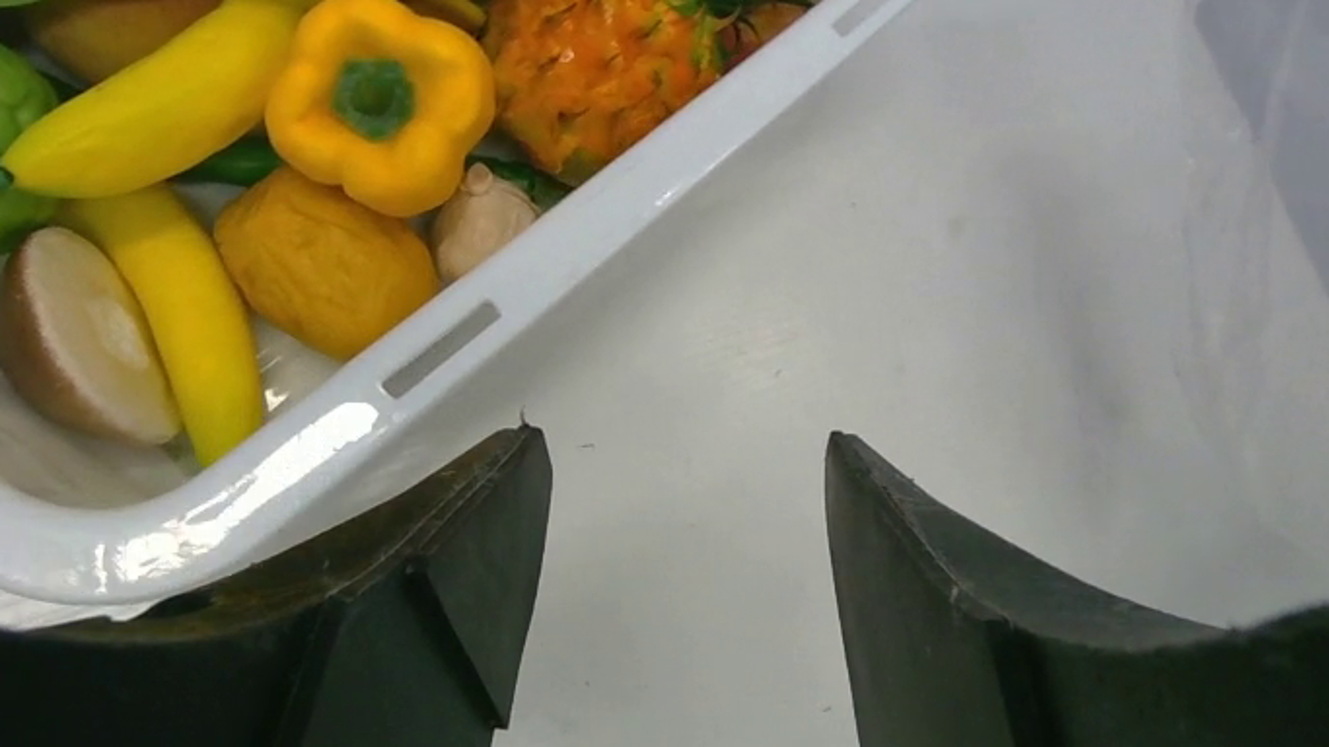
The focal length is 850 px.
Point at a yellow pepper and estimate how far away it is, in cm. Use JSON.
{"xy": [380, 107], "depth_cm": 29.1}
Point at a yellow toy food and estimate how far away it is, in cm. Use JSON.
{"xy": [329, 263], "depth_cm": 30.6}
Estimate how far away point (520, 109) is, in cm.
33.6
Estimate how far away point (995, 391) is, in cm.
49.0
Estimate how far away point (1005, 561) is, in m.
0.089
